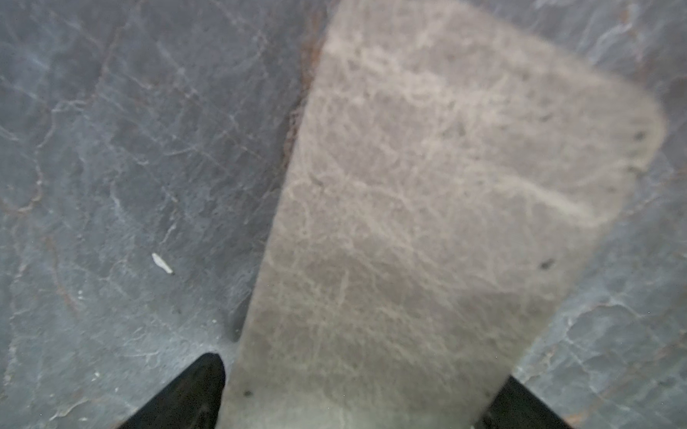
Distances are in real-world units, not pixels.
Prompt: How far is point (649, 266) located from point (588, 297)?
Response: 2.2 cm.

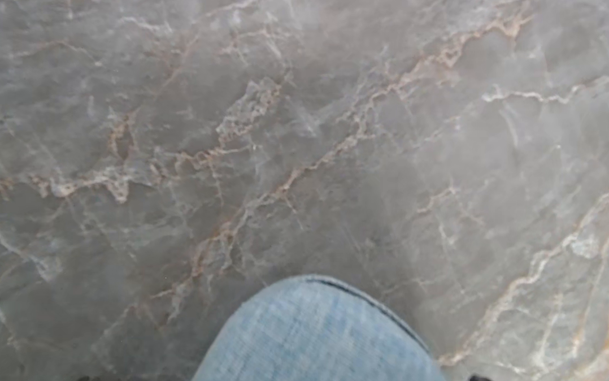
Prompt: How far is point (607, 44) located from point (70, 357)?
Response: 18.3 cm.

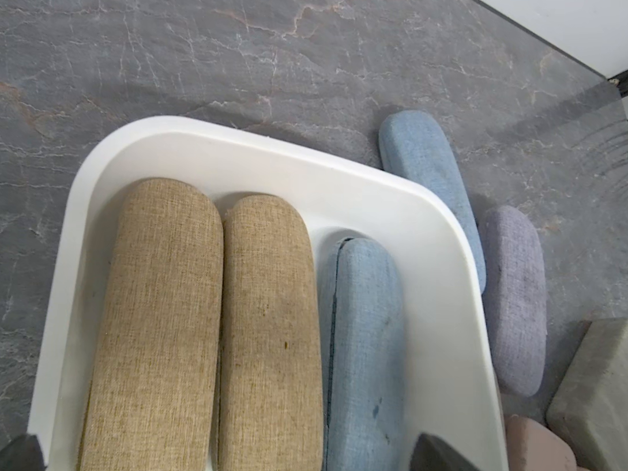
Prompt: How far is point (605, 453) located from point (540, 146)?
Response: 32.0 cm.

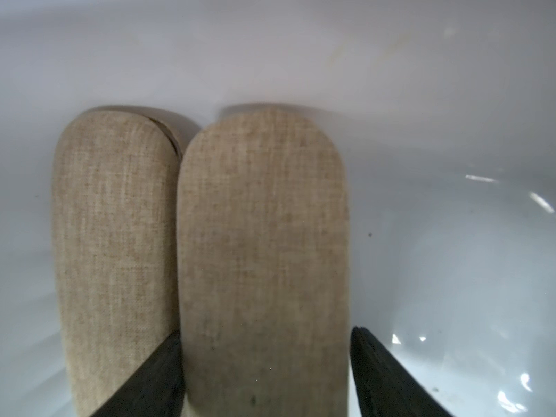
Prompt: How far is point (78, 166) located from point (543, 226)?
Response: 16.8 cm.

